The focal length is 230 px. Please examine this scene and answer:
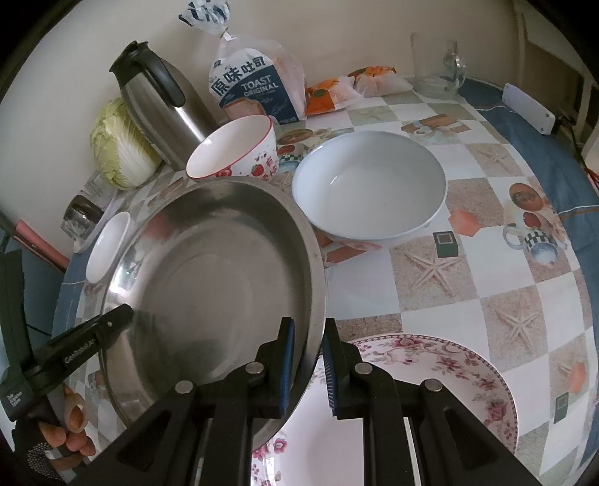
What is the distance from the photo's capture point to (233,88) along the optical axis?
10.03 inches

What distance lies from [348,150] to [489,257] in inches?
6.08

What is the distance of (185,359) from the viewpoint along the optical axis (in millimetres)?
160

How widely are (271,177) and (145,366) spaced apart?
0.795 feet

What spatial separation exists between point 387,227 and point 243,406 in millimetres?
148

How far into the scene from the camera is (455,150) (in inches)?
8.00

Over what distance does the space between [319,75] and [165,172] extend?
37.8cm

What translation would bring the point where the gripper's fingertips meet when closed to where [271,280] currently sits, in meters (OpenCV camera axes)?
(-0.024, -0.024, 0.037)

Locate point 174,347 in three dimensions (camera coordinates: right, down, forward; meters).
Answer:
(-0.112, 0.073, 0.168)

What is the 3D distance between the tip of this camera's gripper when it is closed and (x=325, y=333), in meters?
0.027

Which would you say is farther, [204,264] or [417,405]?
[204,264]

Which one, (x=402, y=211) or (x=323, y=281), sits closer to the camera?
(x=323, y=281)

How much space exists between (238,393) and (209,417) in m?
0.018

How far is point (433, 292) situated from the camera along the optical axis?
0.153 m

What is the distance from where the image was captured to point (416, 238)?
0.575ft

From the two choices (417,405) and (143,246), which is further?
(143,246)

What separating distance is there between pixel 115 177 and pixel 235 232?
40.0 centimetres

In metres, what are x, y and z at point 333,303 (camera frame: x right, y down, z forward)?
(0.023, 0.031, 0.174)

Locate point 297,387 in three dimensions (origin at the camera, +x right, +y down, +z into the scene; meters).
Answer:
(-0.003, 0.059, 0.098)

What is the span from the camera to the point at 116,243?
277mm

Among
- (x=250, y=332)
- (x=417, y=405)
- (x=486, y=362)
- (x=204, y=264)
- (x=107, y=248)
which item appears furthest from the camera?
(x=107, y=248)

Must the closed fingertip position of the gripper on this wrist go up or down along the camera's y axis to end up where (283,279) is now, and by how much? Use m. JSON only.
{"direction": "up", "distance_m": 0.025}

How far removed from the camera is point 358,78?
0.286m

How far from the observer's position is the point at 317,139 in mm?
274

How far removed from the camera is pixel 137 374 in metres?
0.157

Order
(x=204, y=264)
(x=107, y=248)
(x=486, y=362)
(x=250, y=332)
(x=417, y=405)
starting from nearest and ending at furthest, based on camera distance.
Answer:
(x=417, y=405)
(x=486, y=362)
(x=250, y=332)
(x=204, y=264)
(x=107, y=248)

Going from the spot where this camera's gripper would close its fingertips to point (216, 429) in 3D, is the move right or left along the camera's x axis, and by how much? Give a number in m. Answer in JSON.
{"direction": "left", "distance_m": 0.025}
